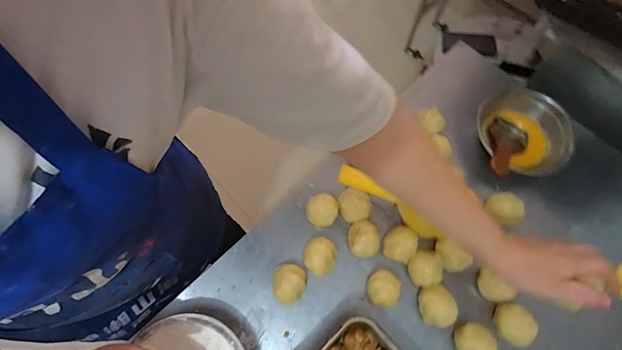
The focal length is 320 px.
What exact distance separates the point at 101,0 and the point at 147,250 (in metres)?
0.33

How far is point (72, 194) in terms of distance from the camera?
19.6 cm

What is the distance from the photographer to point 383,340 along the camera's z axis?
1.463ft

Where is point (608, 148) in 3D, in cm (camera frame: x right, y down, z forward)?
(56.6, -5.1, 61.7)

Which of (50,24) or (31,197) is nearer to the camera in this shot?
(50,24)

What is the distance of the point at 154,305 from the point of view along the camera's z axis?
663mm

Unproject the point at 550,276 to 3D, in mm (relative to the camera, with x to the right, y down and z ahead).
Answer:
(261, 111, 354)

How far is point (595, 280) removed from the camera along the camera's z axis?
14.21 inches

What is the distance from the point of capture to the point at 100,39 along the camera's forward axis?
17.5 cm

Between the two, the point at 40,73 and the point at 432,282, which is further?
the point at 432,282

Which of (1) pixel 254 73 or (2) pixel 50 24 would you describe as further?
(1) pixel 254 73

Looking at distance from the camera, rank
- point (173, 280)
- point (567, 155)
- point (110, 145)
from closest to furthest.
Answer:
point (110, 145)
point (567, 155)
point (173, 280)

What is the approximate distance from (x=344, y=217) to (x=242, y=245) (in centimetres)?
18.5

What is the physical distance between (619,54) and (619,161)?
0.23 meters

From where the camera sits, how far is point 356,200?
538 mm

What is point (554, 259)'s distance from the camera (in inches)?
14.10

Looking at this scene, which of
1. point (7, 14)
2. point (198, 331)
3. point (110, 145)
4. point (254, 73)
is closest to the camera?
point (7, 14)

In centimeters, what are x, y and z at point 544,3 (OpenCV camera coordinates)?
(36.5, -26.7, 50.6)

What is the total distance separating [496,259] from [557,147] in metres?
0.33

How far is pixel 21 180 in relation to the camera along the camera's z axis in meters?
0.18

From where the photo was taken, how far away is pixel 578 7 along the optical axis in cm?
46.7

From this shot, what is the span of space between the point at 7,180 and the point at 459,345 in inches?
21.54

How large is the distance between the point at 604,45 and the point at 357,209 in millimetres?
457
